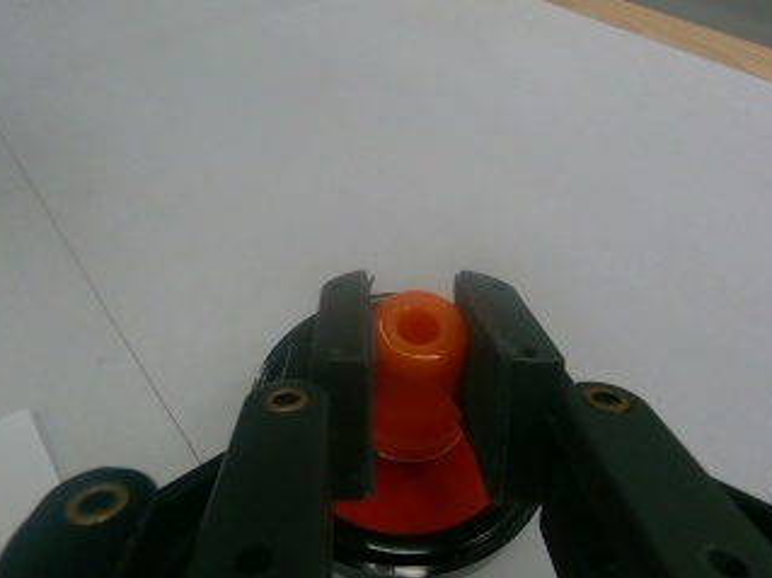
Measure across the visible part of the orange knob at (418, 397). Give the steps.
Physical size ≈ 3.0 cm
Edges: (417, 461), (421, 294)
Apparent size = √((421 - 417)² + (461 - 294)²) = 167 px
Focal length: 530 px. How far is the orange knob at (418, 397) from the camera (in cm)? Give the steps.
Distance = focal length · physical size / apparent size = 530 · 3.0 / 167 = 9.5 cm
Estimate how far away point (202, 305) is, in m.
0.155
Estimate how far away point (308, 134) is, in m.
0.216
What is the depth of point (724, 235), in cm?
17.6
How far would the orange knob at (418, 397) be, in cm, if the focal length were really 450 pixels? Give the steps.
Distance = focal length · physical size / apparent size = 450 · 3.0 / 167 = 8.1 cm
